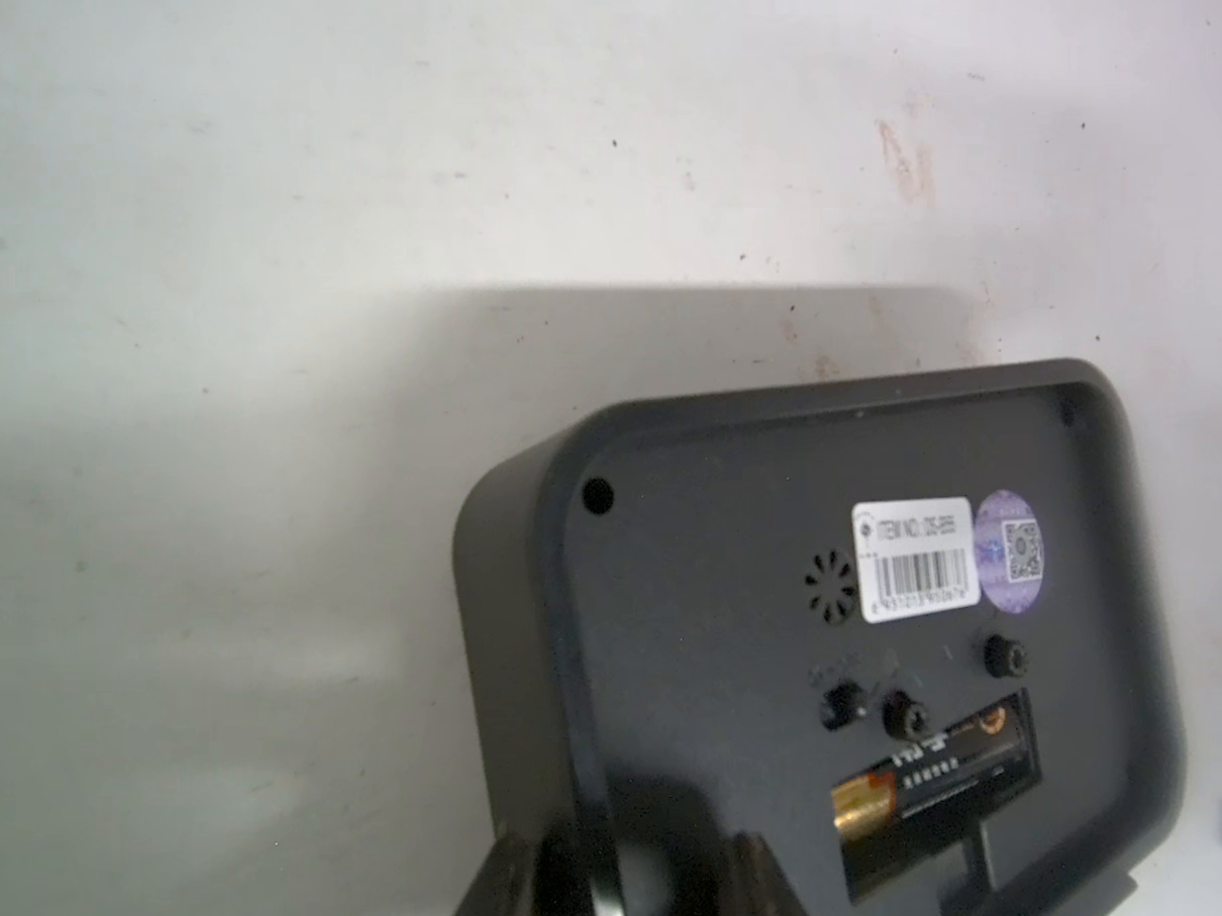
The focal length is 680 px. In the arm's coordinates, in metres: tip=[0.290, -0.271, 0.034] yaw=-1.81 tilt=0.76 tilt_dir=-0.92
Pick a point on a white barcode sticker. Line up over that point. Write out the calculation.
White barcode sticker: pixel (911, 534)
Spot straight below the gripper: (634, 866)
Offset right in the picture ≈ 0.055 m
Offset up in the picture ≈ 0.044 m
Picture right, in the arm's axes = (cos(yaw), sin(yaw)) = (cos(-1.81), sin(-1.81)) = (-0.237, -0.972)
Picture up, in the arm's axes = (-sin(yaw), cos(yaw)) = (0.972, -0.237)
Move = offset right * picture right + offset up * picture up = 0.055 * (-0.237, -0.972) + 0.044 * (0.972, -0.237) = (0.030, -0.064) m
Goal = tip + move = (0.290, -0.271) + (0.030, -0.064) = (0.320, -0.335) m
Length of the move = sqrt(0.030^2 + (-0.064)^2) = 0.071 m
Lined up already (within 0.02 m)? 0.071 >= 0.02, so no
